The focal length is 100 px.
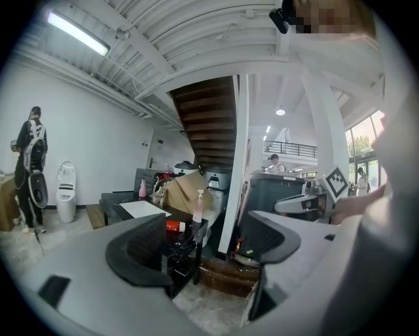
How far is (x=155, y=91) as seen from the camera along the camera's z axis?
1.568m

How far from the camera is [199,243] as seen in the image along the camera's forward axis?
0.718 metres

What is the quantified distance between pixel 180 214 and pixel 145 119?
3109 millimetres

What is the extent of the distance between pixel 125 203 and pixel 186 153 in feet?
14.023

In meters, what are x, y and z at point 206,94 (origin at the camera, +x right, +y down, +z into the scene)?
(-0.020, -1.372, 1.643)

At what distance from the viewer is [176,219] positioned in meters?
0.704

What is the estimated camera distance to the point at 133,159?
2.449 m

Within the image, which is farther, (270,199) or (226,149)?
(226,149)

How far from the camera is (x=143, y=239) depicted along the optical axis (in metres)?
0.053

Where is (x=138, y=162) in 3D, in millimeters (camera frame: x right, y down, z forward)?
(-2101, -108, 2613)

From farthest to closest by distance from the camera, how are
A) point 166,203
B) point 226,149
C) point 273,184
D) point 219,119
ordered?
1. point 226,149
2. point 219,119
3. point 166,203
4. point 273,184

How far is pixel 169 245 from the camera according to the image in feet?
1.319

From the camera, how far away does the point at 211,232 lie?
4.585 ft

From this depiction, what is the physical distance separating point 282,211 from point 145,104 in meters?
2.907

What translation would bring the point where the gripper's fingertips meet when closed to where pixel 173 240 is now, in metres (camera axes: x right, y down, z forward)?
(-0.197, 0.356, 0.341)

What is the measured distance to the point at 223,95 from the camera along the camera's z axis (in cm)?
163.2

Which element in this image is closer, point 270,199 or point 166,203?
point 270,199

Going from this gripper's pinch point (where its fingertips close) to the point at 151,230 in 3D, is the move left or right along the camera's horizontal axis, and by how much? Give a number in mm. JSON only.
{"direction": "left", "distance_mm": 53}

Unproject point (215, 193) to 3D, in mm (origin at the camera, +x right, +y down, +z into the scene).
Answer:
(111, 417, 1438)

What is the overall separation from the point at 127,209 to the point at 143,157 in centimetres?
260.9

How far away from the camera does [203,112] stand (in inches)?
79.87

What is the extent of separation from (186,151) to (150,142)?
2.089 meters

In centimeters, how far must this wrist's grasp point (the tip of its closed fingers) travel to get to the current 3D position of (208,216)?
112.4

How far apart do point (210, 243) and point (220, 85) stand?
2.457 meters

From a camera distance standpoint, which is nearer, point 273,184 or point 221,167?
point 273,184

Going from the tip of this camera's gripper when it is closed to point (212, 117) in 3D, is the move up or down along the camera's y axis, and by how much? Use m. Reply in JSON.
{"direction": "up", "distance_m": 1.073}

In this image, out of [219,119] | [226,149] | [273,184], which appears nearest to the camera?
[273,184]
